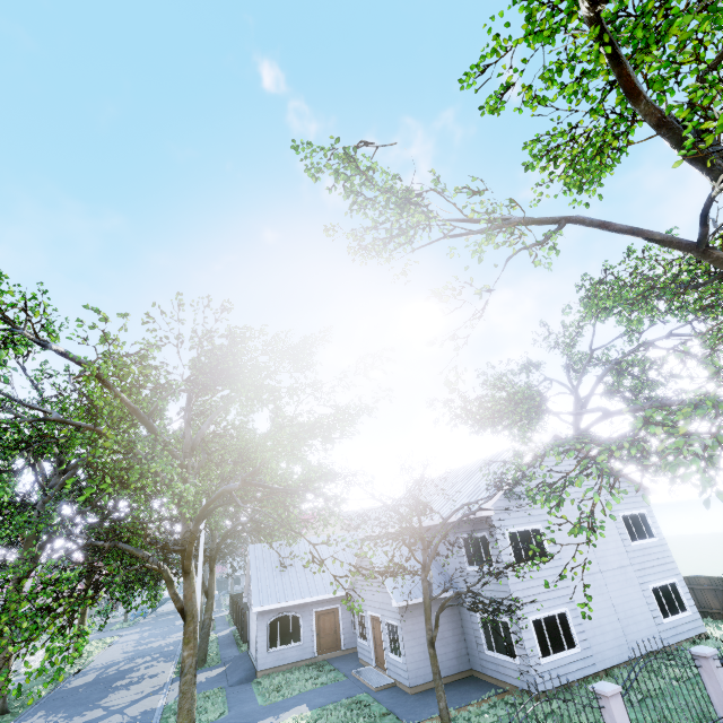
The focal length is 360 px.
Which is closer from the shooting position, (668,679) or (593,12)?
(593,12)

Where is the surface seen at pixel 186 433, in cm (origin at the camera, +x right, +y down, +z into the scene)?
(-634, 261, 1313)

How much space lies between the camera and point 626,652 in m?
14.3

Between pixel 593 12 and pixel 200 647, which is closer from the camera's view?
pixel 593 12

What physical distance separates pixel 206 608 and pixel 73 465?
45.0 feet

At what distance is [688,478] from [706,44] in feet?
27.5

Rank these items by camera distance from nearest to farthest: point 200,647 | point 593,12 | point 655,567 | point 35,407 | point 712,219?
1. point 593,12
2. point 712,219
3. point 35,407
4. point 655,567
5. point 200,647

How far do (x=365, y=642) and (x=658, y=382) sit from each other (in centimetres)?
2777

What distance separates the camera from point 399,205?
398 inches

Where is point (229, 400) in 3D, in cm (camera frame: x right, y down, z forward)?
(-536, 159, 1473)

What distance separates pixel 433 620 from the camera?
52.1ft

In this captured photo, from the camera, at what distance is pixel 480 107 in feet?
29.9

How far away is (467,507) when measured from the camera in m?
16.0

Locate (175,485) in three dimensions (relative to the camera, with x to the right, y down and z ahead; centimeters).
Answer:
(-509, 339, 990)

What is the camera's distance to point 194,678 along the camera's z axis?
11133 mm

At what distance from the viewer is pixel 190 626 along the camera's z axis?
11.5 meters

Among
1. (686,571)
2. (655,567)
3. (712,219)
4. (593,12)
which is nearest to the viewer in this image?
(593,12)

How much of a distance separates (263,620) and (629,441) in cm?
2207

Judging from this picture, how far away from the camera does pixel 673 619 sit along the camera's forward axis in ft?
51.6

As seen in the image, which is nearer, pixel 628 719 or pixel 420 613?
pixel 628 719

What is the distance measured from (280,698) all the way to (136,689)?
1132 cm

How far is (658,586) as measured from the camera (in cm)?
1630

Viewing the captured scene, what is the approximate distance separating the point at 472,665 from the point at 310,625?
9.85m
